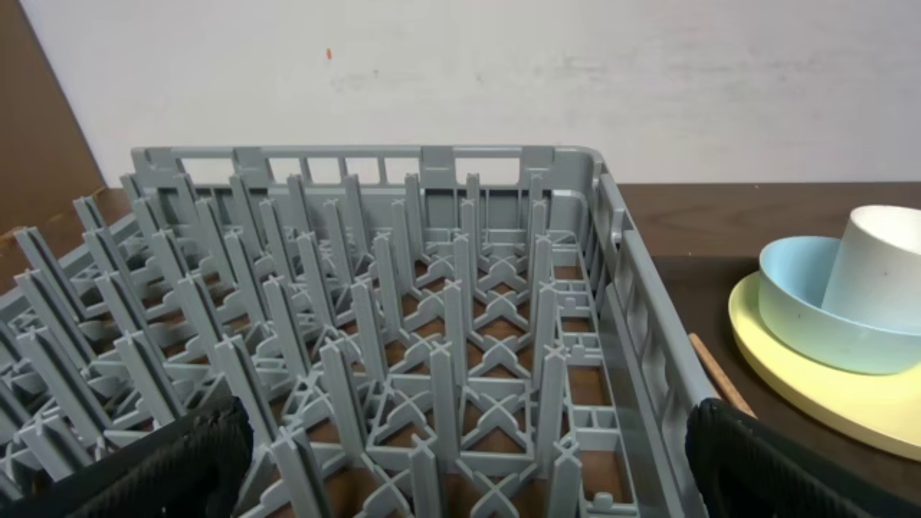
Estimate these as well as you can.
Query: Does the TCP fall short of the dish rack located at <429, 321> after 11 centimetres along its heading? Return a boolean.
Result: true
Query: How far laterally do the gripper fingers have to travel to be aligned with the dish rack located at <429, 321>? Roughly is fine.
Result: left by 3 centimetres
Query: How far are the fingers' ends from the cup located at <874, 281>? Roughly is fine.
Result: 33 centimetres
